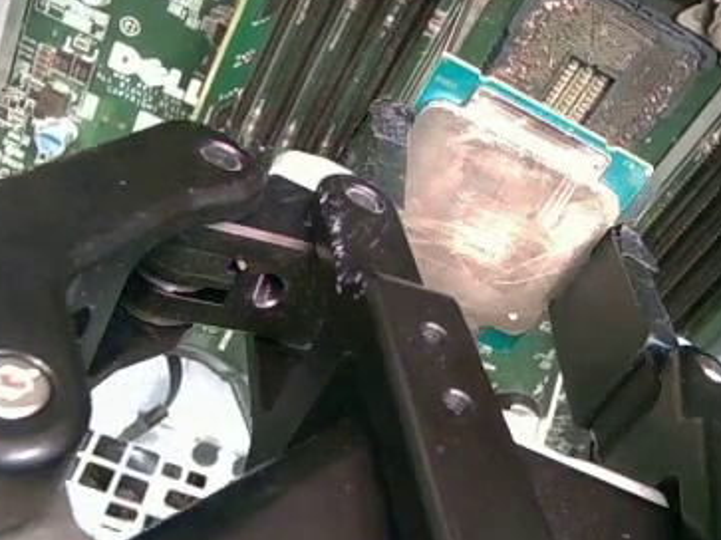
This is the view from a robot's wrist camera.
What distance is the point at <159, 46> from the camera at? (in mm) Close to 212 mm.
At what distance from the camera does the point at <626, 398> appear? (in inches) 4.8 in or so.
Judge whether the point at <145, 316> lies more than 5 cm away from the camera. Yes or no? Yes.
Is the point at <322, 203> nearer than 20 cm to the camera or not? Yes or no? Yes.
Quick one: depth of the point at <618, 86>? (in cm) Approximately 20.1 cm.
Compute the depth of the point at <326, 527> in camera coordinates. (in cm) About 6.7 cm from the camera.
